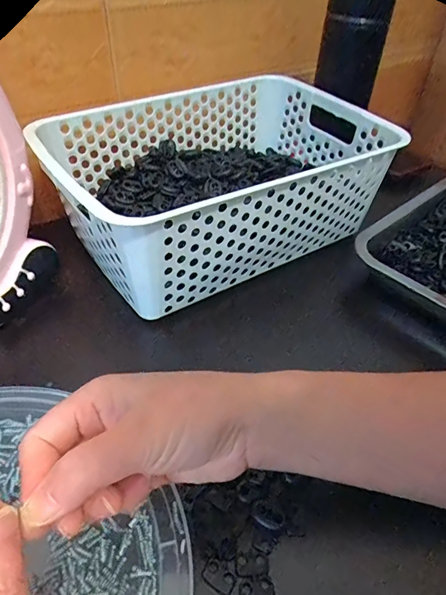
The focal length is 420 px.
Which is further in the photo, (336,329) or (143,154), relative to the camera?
(143,154)

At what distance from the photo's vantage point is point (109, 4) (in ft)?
1.429

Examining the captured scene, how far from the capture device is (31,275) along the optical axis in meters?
0.370

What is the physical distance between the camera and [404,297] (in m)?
0.379

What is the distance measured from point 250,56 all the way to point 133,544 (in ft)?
2.086

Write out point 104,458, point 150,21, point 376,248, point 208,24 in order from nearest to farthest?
point 104,458 < point 376,248 < point 150,21 < point 208,24

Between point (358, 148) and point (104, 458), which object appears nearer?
point (104, 458)

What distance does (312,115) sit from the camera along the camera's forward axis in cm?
52.0

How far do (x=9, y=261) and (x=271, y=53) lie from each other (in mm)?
481

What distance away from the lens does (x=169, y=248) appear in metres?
0.313

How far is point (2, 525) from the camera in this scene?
159 millimetres

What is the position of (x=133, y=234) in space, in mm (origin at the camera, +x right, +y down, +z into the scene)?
(-62, -44, 296)

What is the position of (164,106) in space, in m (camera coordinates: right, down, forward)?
(-0.067, -0.216, 0.478)

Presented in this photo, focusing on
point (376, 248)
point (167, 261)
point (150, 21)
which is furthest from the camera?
point (150, 21)

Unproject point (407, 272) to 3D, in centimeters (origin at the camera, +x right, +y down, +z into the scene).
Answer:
(18.3, -2.5, 41.8)

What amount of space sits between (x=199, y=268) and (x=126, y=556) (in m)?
0.205

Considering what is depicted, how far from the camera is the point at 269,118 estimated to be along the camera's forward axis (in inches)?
21.67

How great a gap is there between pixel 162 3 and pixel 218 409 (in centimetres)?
46.8

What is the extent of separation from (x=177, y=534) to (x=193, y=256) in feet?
0.629

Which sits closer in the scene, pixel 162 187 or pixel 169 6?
pixel 162 187

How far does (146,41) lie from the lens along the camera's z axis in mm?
481

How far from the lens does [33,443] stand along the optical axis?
19.1cm

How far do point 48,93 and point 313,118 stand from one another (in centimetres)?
30.4
